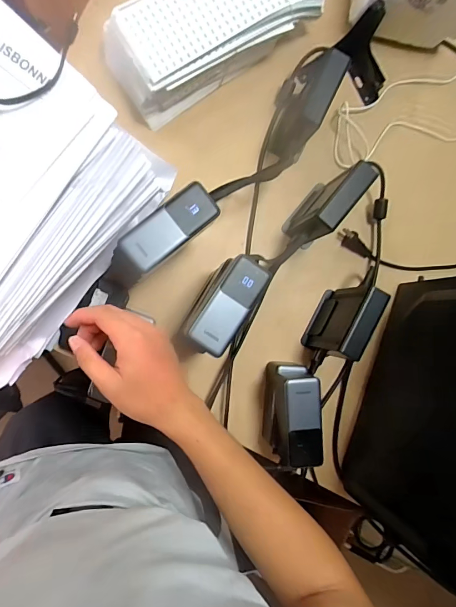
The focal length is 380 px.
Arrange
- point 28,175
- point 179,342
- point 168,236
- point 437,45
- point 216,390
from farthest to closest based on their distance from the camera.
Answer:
point 437,45 → point 216,390 → point 179,342 → point 168,236 → point 28,175

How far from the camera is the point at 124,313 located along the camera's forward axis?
362 millimetres

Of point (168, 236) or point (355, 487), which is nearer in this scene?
point (168, 236)

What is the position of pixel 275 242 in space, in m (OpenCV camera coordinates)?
(0.077, -0.102, 0.661)

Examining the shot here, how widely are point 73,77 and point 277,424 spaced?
0.516 metres

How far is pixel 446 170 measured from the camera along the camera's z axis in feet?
2.439

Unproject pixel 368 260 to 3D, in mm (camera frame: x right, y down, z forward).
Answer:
(239, -72, 689)

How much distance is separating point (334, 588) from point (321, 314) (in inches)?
15.55

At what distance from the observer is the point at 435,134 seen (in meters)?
0.728

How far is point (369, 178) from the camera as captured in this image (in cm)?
56.0

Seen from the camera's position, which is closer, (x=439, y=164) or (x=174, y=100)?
(x=174, y=100)

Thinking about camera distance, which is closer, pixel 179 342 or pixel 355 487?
pixel 179 342

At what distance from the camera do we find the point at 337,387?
67.8 centimetres

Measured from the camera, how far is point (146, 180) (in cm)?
44.1

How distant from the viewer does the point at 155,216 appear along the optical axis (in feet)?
1.545

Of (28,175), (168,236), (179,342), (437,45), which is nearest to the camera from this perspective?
(28,175)

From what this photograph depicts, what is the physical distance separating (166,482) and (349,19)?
0.767 m

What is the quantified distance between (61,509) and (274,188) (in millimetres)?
552

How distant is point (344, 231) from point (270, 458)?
0.404 meters

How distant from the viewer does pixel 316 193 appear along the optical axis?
2.158 feet

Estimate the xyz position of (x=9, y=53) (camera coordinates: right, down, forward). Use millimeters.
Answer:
(-202, -230, 346)

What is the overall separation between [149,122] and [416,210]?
50.5 cm

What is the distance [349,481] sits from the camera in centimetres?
65.5
